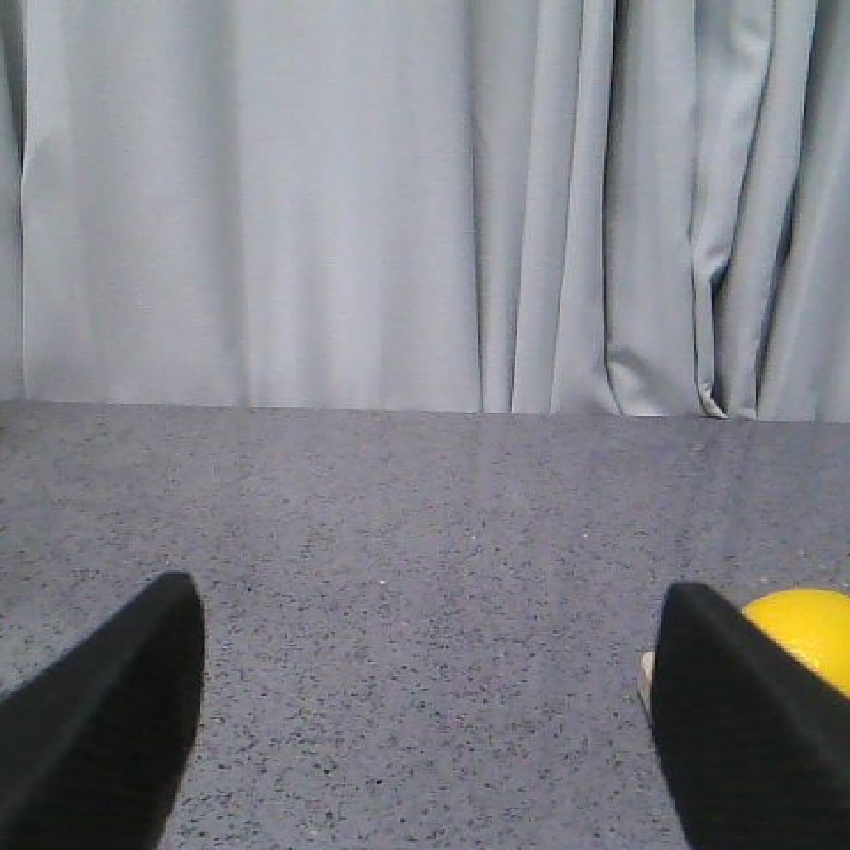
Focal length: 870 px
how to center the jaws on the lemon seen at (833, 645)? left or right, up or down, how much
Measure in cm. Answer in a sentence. For a straight-on approach to the lemon seen at (833, 645), shift the end effector 15.6 centimetres right and 13.9 centimetres down.
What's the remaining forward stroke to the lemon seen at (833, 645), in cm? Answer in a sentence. Along the tool axis, the lemon seen at (833, 645) sits beyond the tool tip by 18.4 centimetres.
